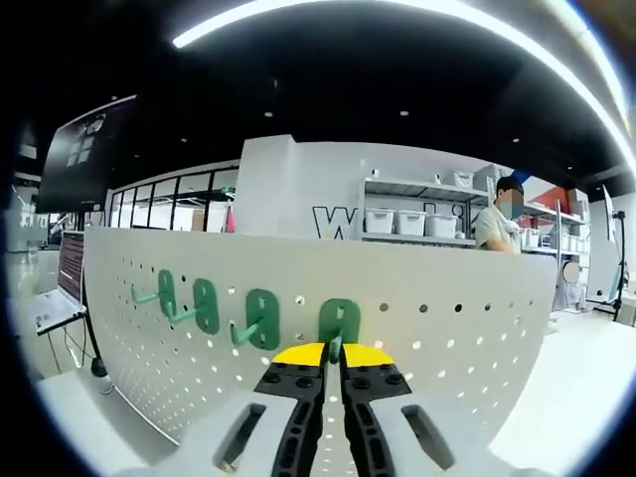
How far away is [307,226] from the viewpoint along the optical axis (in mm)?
2667

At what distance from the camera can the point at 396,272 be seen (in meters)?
0.12

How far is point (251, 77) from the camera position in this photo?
64.96 inches

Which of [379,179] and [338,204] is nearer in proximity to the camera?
[379,179]

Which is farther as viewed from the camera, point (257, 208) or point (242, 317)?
point (257, 208)

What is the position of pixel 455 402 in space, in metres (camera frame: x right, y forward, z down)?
(0.102, 0.111, 0.129)

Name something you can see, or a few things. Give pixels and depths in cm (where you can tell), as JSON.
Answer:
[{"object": "white perforated mounting plate", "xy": [447, 328], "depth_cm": 11.5}, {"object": "green hook", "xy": [339, 320], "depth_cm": 12.3}, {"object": "person", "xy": [500, 221]}]

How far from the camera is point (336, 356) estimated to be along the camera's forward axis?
0.356ft

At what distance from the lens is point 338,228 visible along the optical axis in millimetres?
2632

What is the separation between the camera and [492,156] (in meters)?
2.37

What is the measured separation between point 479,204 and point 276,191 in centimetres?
273.0

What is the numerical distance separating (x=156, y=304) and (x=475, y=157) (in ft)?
11.91

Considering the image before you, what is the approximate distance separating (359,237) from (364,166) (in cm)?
110.6

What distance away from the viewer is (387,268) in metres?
0.12

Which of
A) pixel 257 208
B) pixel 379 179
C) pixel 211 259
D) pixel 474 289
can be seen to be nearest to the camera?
pixel 474 289

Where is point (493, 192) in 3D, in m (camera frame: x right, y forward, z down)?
(1.867, 1.831, -0.598)

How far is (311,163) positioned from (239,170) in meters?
1.01

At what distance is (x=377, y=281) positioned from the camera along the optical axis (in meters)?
0.12
